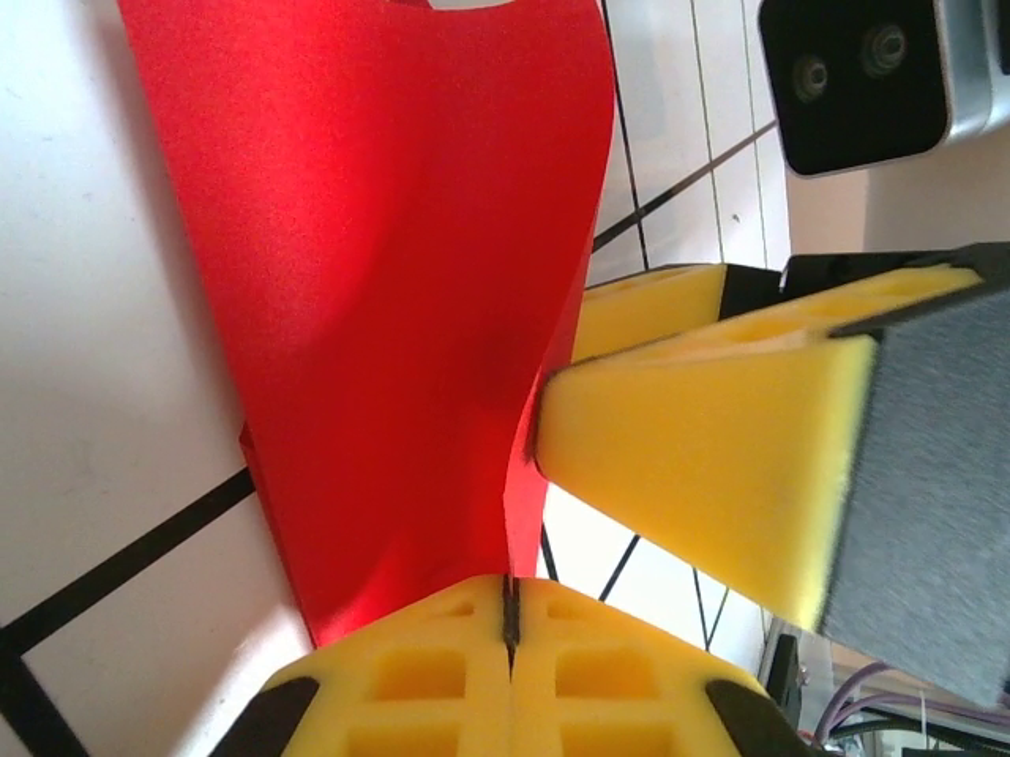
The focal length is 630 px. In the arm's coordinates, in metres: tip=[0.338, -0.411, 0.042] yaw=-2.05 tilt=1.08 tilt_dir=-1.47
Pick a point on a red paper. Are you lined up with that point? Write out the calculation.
Red paper: at (387, 164)
Spot straight below the gripper: (378, 582)
Error right in the picture ≈ -0.003 m
Error up in the picture ≈ 0.072 m
Picture right, in the arm's axes = (cos(yaw), sin(yaw)) = (cos(-2.05), sin(-2.05)) = (-0.461, -0.887)
Picture up, in the arm's axes = (-sin(yaw), cos(yaw)) = (0.887, -0.461)
Move = error right · picture right + error up · picture up = -0.003 · (-0.461, -0.887) + 0.072 · (0.887, -0.461) = (0.065, -0.031) m
New position = tip + move = (0.338, -0.411) + (0.065, -0.031) = (0.403, -0.442) m
Length of the move = √(0.065² + (-0.031)²) = 0.072 m
Lined up (within 0.02 m)? 0.072 ≥ 0.02, so no
